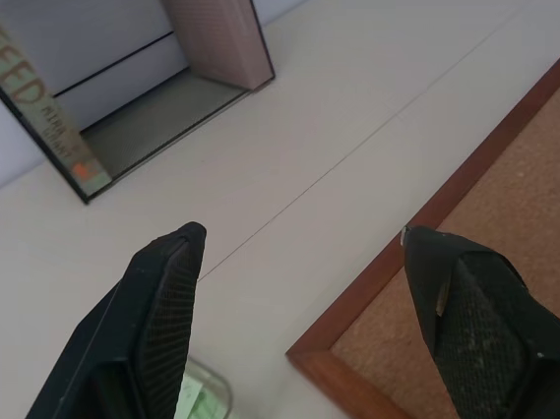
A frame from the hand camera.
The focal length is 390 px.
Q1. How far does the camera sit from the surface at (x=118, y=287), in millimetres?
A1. 69 mm.

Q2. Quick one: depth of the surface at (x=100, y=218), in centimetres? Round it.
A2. 41 cm.

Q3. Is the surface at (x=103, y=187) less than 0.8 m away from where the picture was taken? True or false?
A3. True.

